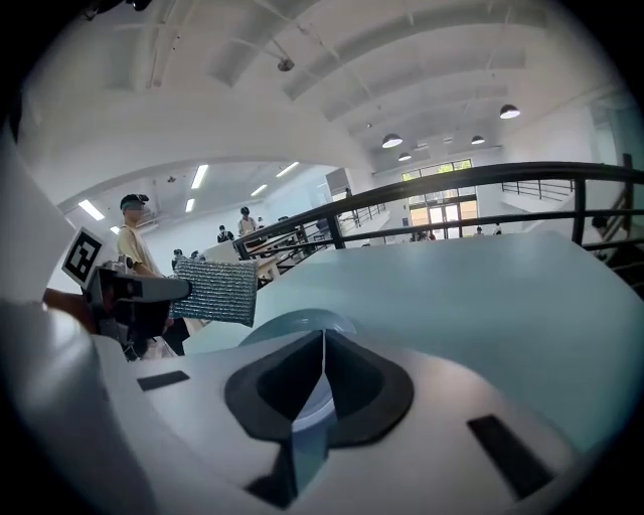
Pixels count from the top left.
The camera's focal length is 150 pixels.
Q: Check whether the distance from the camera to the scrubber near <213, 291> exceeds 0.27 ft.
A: yes
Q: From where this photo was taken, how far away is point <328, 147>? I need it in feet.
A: 11.7 ft
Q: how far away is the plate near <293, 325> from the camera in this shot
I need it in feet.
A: 1.1 ft
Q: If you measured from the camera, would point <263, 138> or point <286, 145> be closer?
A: point <263, 138>
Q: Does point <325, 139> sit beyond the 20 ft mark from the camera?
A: no
